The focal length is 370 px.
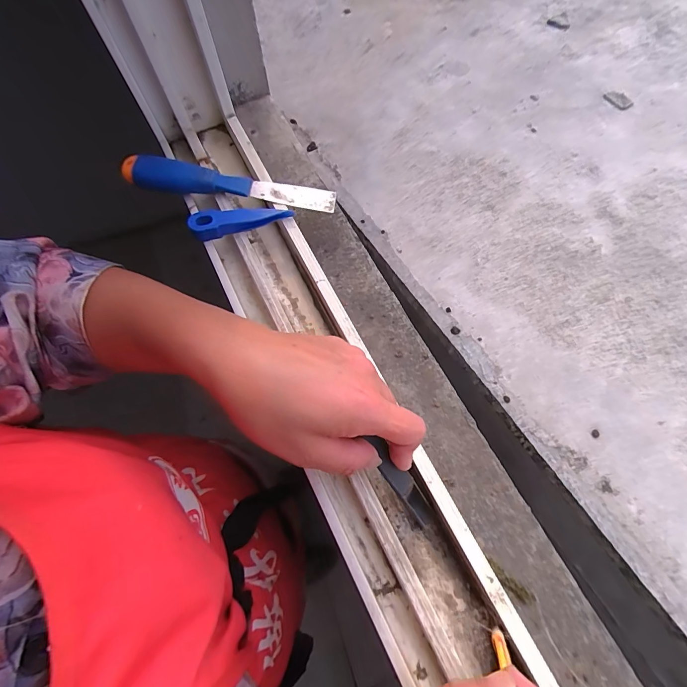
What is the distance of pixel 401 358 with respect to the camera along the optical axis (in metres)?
0.314

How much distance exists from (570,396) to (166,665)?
92.31 inches

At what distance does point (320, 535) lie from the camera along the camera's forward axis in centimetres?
108.8

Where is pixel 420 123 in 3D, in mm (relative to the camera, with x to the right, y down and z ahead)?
(494, -1415, 2397)

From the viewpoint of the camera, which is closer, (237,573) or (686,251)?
(237,573)

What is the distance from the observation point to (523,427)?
206.4 centimetres

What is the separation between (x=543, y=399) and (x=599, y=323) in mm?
553

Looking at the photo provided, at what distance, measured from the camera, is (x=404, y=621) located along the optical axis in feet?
0.793

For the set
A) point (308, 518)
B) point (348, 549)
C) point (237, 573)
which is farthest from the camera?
point (308, 518)

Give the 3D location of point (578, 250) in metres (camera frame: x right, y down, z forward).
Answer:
(1.404, -0.554, 2.228)

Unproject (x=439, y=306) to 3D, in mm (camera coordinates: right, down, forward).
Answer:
(594, -229, 2302)

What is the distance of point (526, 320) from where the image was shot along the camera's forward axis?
7.255 ft

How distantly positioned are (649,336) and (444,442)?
7.888ft

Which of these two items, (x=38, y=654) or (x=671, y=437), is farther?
(x=671, y=437)

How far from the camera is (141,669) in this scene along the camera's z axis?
0.525 ft

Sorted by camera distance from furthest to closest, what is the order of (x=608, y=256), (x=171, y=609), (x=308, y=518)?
1. (x=608, y=256)
2. (x=308, y=518)
3. (x=171, y=609)

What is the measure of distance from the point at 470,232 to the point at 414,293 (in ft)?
1.808

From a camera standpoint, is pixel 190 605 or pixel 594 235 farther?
pixel 594 235

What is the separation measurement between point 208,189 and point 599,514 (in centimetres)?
230.6

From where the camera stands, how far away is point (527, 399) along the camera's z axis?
210.8 cm

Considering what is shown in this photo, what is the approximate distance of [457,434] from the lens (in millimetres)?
292

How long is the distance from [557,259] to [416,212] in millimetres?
908

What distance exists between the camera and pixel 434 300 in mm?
2301
